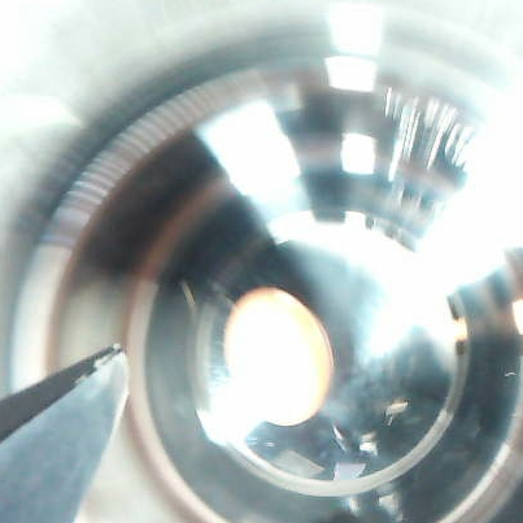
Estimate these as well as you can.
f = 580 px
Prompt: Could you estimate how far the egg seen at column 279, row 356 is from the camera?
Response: around 0.300 meters

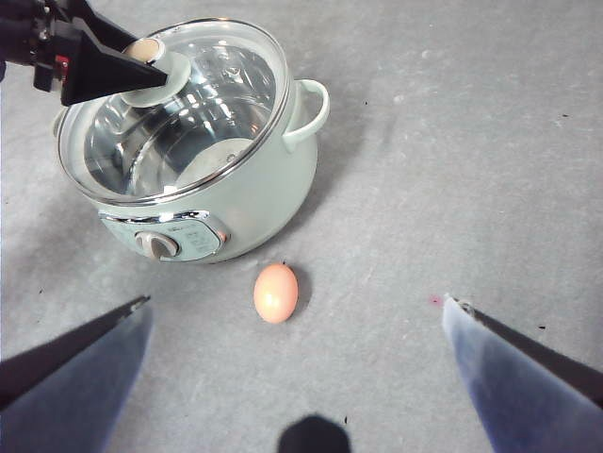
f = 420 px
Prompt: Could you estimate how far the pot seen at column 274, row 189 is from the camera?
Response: around 0.402 meters

